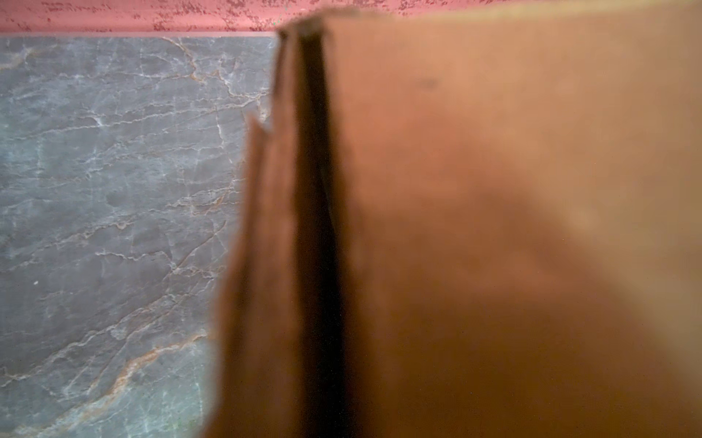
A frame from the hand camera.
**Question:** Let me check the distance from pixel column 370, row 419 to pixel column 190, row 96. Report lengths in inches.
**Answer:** 10.3 inches

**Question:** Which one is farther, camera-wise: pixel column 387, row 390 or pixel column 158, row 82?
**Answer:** pixel column 158, row 82

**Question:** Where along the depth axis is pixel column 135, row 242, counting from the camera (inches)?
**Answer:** 7.1 inches

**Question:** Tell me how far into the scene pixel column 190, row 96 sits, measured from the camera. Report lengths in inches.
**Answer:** 8.7 inches

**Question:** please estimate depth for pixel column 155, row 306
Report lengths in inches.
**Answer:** 6.6 inches

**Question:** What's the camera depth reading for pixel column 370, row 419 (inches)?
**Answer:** 2.4 inches

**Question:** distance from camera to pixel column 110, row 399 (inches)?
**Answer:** 6.0 inches

